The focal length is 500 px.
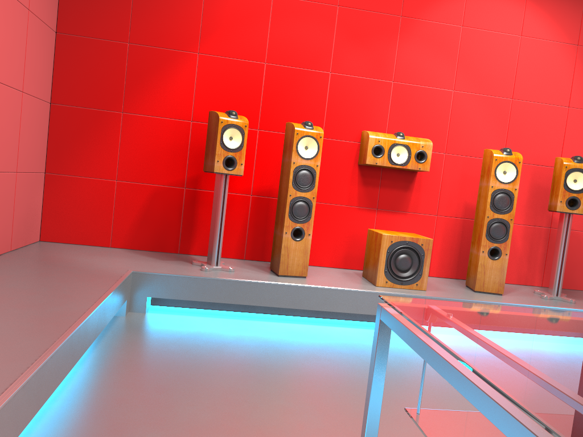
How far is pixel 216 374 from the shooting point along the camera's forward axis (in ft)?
7.34

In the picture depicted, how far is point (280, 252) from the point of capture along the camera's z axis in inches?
133

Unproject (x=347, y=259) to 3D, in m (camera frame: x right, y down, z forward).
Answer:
(0.44, 0.33, 4.00)

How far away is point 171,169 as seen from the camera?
3.77 meters

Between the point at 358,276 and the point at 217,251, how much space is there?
107cm

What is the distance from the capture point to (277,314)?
3354 millimetres

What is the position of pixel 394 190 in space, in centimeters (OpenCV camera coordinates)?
(82, -22, 400)

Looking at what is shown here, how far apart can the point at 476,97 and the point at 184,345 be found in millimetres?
2965

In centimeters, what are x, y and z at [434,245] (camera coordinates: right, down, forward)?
(115, 22, 408)

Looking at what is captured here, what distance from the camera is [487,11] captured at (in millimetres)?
3977

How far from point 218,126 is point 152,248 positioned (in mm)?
1153

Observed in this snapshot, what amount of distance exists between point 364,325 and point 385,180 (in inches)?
48.0

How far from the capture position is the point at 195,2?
3.69 metres

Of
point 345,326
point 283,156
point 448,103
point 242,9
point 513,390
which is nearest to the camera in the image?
point 513,390

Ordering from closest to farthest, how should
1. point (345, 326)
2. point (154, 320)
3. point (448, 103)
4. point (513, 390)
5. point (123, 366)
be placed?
1. point (513, 390)
2. point (123, 366)
3. point (154, 320)
4. point (345, 326)
5. point (448, 103)

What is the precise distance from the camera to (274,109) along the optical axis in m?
3.83

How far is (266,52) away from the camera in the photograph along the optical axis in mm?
3785

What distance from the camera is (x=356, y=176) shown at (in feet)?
13.0

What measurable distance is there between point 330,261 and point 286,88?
1.38m

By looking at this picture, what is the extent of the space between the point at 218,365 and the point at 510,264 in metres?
2.85

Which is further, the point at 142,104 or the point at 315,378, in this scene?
the point at 142,104

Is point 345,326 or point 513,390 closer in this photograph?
point 513,390
